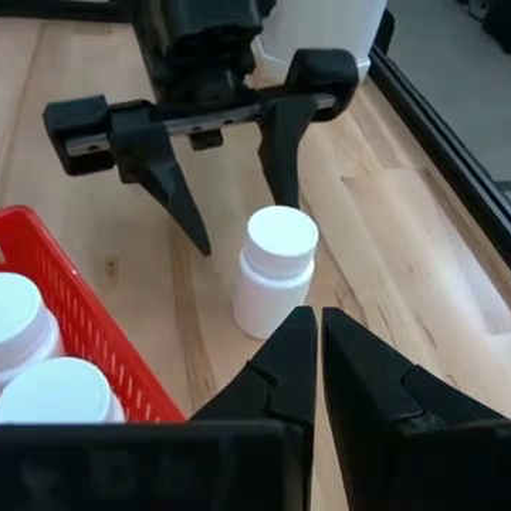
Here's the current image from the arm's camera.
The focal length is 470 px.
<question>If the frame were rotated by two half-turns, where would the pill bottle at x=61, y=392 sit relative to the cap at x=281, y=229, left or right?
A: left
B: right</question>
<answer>A: left</answer>
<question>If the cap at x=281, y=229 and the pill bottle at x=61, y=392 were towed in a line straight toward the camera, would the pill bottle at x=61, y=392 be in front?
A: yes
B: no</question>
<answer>A: yes</answer>
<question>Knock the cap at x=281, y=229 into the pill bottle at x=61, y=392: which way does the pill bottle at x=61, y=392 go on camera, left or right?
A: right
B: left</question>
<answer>B: left</answer>
